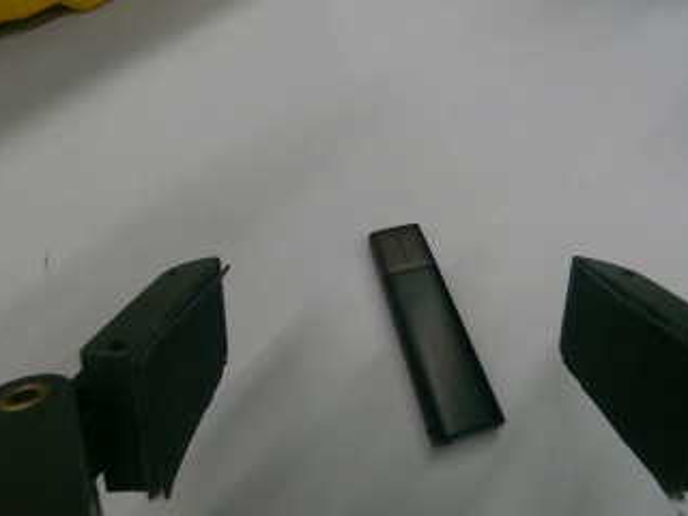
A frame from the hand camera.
Could you work out the distance between the point at x=353, y=183 and the black USB stick near x=437, y=345? (Unit: millimeters) Use a full sentence.
The estimated distance from the black USB stick near x=437, y=345 to the point at x=353, y=183 is 64 mm.
Hey, which is nearer the camera, the point at x=353, y=183 or the point at x=588, y=403? Use a full sentence.
Of the point at x=353, y=183 and the point at x=588, y=403, the one in front from the camera's view is the point at x=588, y=403.
The black USB stick near x=437, y=345 is how far from the camera? (Unit: millimeters) Use a full sentence.
Along the camera's viewing axis, the black USB stick near x=437, y=345 is 120 mm out.
Is it the case that the point at x=605, y=398 lies farther from the camera than the point at x=16, y=284? Answer yes or no.
no
